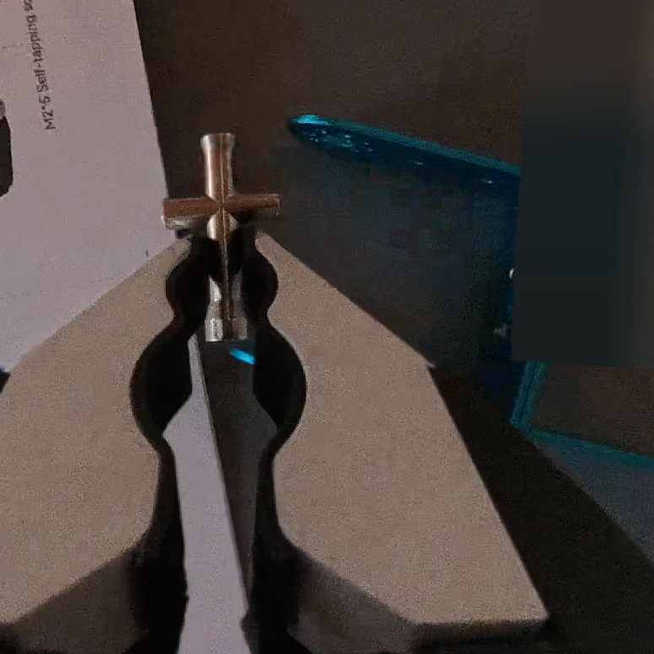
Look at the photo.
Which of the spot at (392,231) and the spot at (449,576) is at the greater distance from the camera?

the spot at (392,231)

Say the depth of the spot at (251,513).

17.4 centimeters

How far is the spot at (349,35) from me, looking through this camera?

16.9 centimeters

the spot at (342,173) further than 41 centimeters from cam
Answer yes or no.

no

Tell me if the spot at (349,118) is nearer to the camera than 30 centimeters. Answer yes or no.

yes

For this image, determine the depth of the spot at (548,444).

18.6 centimeters

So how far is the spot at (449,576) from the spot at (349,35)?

13.8 centimeters

